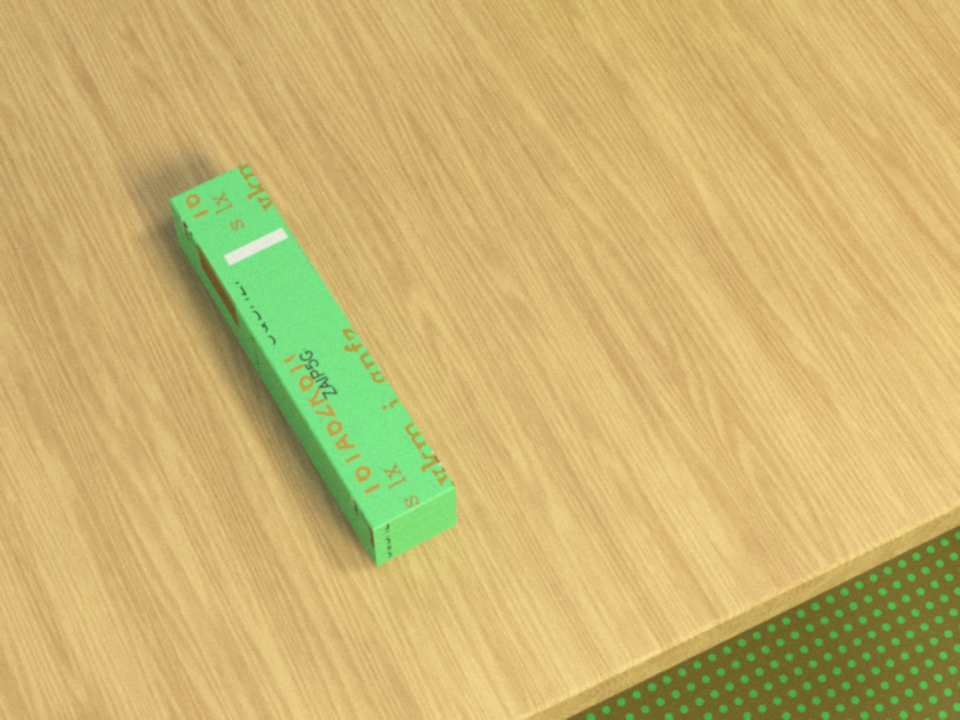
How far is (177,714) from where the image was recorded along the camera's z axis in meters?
0.903

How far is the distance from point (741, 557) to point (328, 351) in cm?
20.5

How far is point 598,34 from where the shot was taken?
1.080 m

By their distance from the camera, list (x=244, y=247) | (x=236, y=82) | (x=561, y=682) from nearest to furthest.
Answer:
(x=561, y=682)
(x=244, y=247)
(x=236, y=82)

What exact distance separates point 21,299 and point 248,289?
121 millimetres

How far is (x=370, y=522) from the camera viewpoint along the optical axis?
903mm

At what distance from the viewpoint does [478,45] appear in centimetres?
107.7

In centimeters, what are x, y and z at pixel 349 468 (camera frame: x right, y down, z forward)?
(-5.7, 4.7, 91.6)

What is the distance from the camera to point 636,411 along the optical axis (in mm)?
974

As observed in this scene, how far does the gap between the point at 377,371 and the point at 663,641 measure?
0.173 m

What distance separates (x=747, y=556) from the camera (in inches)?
36.94

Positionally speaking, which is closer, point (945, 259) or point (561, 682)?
point (561, 682)

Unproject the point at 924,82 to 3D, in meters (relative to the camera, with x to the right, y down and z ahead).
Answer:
(0.224, -0.140, 1.065)

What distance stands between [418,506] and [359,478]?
0.029 m

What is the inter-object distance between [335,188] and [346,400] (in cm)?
14.5

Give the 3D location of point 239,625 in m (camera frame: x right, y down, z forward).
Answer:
(-0.105, 0.116, 0.923)

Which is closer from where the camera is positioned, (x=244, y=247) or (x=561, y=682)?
(x=561, y=682)

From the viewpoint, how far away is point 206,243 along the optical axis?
972mm

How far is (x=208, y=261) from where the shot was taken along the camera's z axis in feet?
3.175

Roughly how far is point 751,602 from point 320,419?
0.206m

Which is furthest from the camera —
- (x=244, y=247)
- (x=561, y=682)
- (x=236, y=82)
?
(x=236, y=82)

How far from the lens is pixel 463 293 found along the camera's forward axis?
1.005m

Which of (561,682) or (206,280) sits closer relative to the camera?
(561,682)
